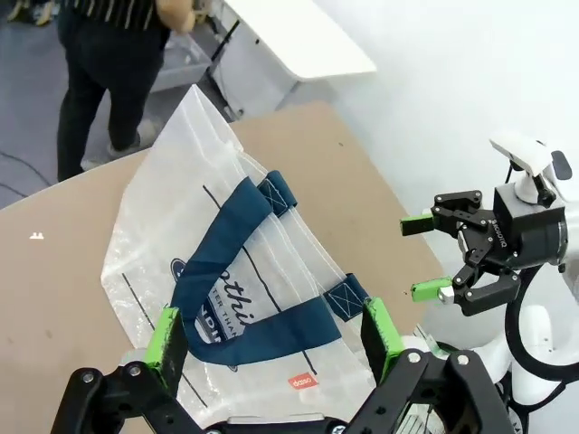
Q: How far is pixel <461, 215> from me, looking through this camera? [meters] Leave out the unit.
A: 0.304
Q: How far is pixel <530, 338> from me, looking through this camera? [meters] Leave out the unit.
A: 0.618
Q: How far is pixel <180, 351> from me, looking through this camera? [meters] Leave out the unit.
A: 0.125
